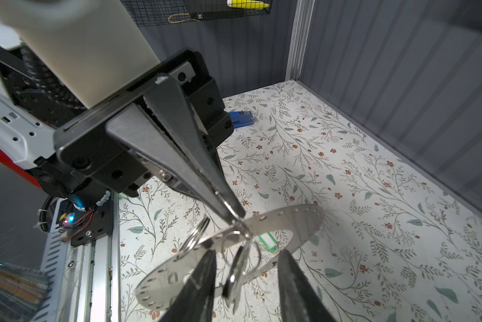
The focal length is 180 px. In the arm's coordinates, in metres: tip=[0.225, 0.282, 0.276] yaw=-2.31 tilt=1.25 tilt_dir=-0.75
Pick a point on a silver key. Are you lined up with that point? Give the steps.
Silver key: at (236, 276)
Going straight down, the gripper lands at: (245, 260)
Offset right in the picture ≈ -0.004 m
Offset up in the picture ≈ -0.008 m
Picture right, in the arm's axes = (cos(yaw), sin(yaw)) = (cos(-2.31), sin(-2.31)) = (-0.674, -0.739)
Picture up, in the arm's axes = (-sin(yaw), cos(yaw)) = (0.739, -0.674)
Move = offset right × picture right + offset up × picture up = -0.004 × (-0.674, -0.739) + (-0.008) × (0.739, -0.674) = (-0.003, 0.008) m
Goal = tip + move = (0.225, 0.282) + (-0.003, 0.008) = (0.222, 0.290) m
Distance to move = √((-0.003)² + 0.008²) = 0.009 m
Lined up (within 0.02 m)? 0.009 < 0.02, so yes
